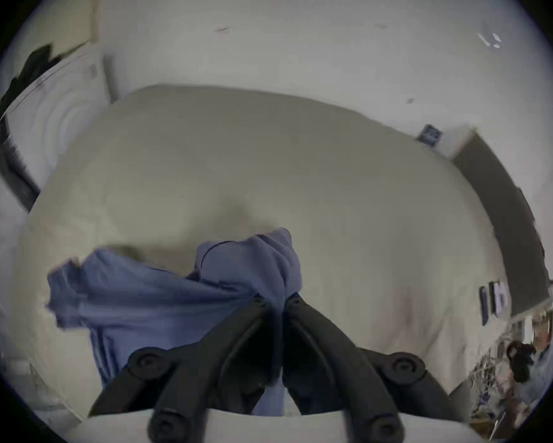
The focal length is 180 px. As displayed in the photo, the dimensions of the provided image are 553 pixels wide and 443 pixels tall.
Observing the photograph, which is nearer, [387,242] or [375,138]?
[387,242]

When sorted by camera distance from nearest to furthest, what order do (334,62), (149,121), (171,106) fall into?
(149,121), (171,106), (334,62)

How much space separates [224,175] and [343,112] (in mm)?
661

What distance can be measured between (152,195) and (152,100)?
53.4 centimetres

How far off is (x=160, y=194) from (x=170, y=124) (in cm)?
26.8

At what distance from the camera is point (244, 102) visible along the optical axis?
55.4cm

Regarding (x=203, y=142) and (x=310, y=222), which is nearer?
(x=310, y=222)

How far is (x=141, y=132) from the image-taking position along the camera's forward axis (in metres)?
0.378

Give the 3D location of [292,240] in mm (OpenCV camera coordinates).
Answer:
(26, 31, 301)

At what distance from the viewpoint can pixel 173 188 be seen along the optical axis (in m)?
0.307

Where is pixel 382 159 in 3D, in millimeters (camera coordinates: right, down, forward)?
(360, -211, 517)

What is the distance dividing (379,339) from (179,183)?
1.548ft

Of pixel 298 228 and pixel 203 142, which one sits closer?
pixel 298 228

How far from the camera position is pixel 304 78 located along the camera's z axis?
2.074 feet

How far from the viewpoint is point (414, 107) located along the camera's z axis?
2.160 ft

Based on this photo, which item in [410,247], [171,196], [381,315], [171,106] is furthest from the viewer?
[171,106]

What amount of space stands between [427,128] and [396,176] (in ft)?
2.440

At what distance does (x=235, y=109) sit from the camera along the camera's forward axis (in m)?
0.507

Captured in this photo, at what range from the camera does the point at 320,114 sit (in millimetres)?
606

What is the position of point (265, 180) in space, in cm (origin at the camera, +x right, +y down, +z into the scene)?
(-2.2, -8.3, 35.8)

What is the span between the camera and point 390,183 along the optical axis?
45.2 cm

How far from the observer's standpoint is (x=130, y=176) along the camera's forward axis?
0.985 feet

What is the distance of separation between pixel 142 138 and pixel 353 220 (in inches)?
22.45
